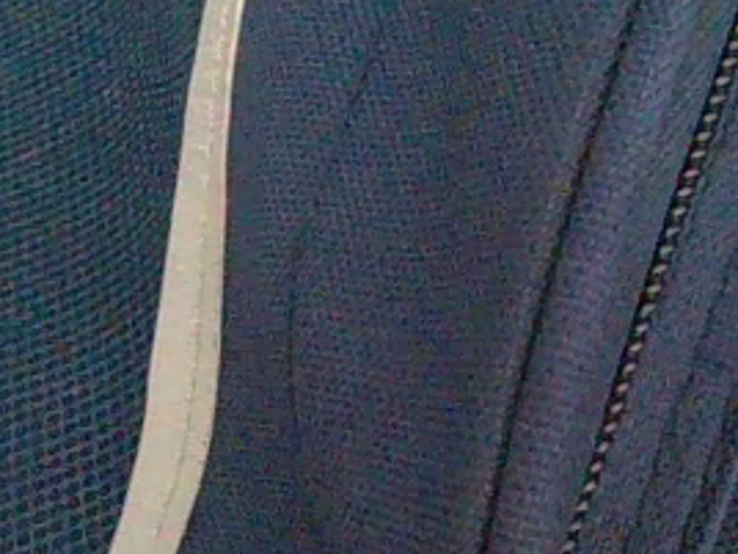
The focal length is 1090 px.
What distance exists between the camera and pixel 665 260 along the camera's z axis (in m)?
0.086

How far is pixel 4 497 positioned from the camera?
5.15 inches

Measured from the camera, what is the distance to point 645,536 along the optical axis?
0.089 m

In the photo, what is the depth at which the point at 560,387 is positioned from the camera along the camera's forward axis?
8.1 centimetres

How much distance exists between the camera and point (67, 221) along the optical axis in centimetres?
14.8

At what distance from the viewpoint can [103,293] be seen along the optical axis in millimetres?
142

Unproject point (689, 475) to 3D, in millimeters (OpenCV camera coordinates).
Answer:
(28, 17, 90)

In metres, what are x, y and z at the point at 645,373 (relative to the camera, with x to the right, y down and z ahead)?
(0.022, 0.008, 0.085)

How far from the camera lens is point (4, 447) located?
0.437ft

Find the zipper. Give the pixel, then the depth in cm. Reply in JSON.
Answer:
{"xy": [662, 271], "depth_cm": 8.6}

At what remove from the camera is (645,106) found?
84mm

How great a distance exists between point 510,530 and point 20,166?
0.099 metres
